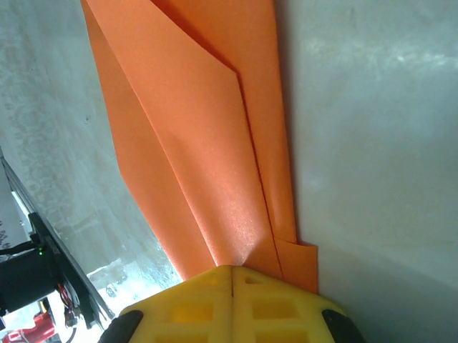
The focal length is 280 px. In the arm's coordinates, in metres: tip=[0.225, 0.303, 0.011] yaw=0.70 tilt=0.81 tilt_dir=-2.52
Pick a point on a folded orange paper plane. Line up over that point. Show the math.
Folded orange paper plane: at (207, 143)
Where the gripper would land: (235, 277)
Error right in the picture ≈ -0.005 m
Error up in the picture ≈ 0.047 m
Picture right, in the arm's axes = (cos(yaw), sin(yaw)) = (cos(0.70), sin(0.70)) = (0.765, 0.644)
Picture up, in the arm's axes = (-sin(yaw), cos(yaw)) = (-0.644, 0.765)
Move = error right * picture right + error up * picture up = -0.005 * (0.765, 0.644) + 0.047 * (-0.644, 0.765) = (-0.034, 0.033) m
Goal = tip + move = (0.225, 0.303) + (-0.034, 0.033) = (0.191, 0.336) m
Length of the move = sqrt((-0.034)^2 + 0.033^2) = 0.047 m
Lined up already (within 0.02 m)? 0.047 >= 0.02, so no
